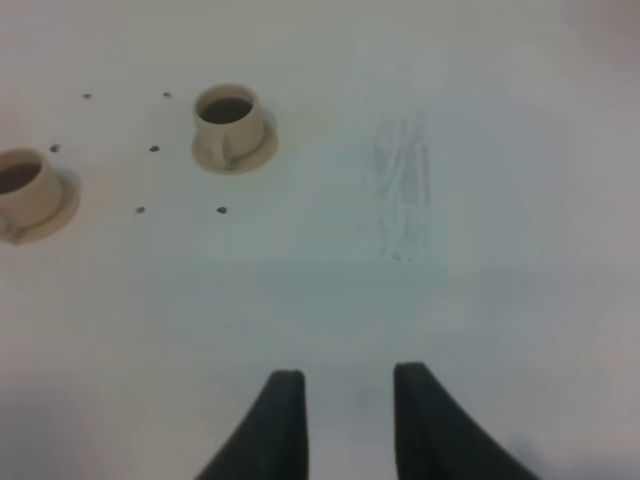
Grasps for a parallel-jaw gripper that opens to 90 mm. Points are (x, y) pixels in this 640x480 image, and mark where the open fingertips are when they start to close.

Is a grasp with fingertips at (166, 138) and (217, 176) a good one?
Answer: No

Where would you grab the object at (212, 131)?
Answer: [[187, 141], [276, 120]]

